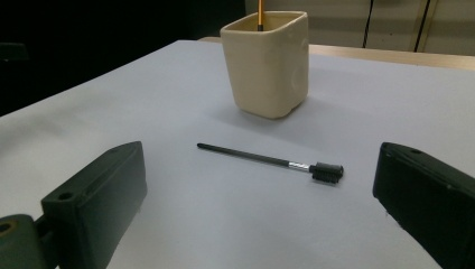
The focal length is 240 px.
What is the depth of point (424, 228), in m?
0.071
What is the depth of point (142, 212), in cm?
22.9
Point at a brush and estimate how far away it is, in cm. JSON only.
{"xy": [327, 173], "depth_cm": 22.1}
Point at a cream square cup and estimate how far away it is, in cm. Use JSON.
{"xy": [266, 54], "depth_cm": 25.2}
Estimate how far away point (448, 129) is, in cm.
24.3
